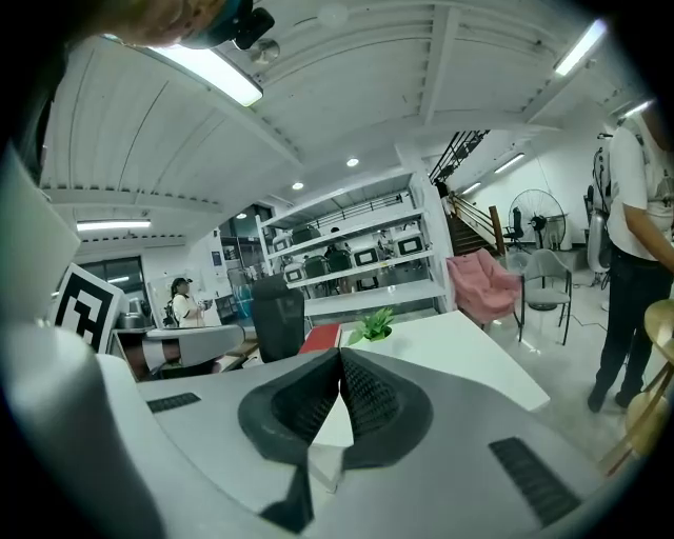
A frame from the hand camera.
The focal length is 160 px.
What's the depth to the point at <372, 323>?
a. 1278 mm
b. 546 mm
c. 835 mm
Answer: b.
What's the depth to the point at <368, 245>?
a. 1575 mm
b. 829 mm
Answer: a.
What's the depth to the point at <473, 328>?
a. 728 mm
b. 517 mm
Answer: b.
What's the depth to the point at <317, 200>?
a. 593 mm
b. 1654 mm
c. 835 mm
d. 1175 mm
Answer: b.
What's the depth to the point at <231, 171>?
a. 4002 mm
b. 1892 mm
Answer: b.
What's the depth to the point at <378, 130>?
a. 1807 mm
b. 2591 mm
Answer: a.
